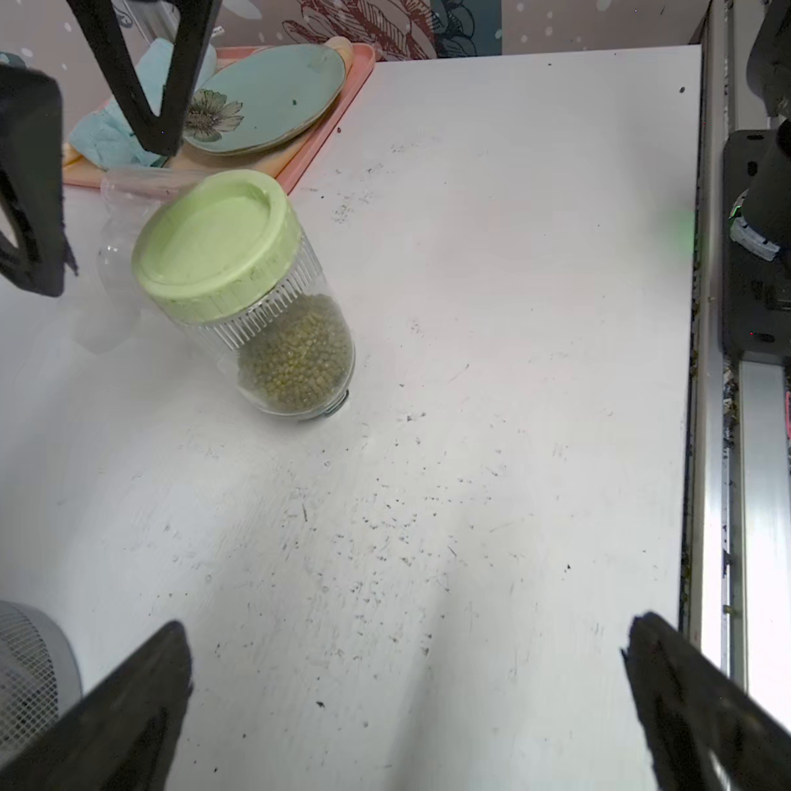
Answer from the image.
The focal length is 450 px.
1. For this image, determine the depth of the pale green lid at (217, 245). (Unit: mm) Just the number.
212
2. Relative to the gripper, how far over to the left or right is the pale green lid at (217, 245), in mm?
88 to the left
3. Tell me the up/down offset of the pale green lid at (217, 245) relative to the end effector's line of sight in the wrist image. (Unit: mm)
49 up
